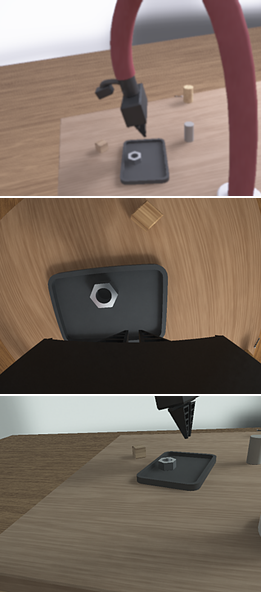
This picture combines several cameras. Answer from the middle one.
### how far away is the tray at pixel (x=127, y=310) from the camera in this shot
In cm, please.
19.8 centimeters

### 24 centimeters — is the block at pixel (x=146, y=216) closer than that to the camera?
yep

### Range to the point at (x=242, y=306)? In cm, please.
20.6 centimeters

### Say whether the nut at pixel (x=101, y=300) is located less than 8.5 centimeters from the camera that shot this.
nope

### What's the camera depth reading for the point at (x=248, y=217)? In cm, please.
15.1 centimeters

